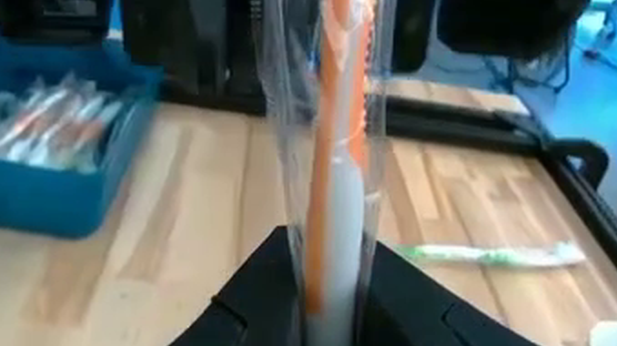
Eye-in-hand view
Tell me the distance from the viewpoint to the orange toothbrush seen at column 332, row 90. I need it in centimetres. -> About 8.5 centimetres.
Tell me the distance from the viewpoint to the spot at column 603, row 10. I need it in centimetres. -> About 426.5 centimetres.
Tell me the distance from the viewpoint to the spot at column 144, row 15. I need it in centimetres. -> About 16.7 centimetres.
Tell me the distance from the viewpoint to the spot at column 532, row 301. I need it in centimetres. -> About 49.9 centimetres.
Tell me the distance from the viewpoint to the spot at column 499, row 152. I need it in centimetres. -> About 71.9 centimetres.
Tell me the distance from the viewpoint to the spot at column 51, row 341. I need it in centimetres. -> About 36.8 centimetres.
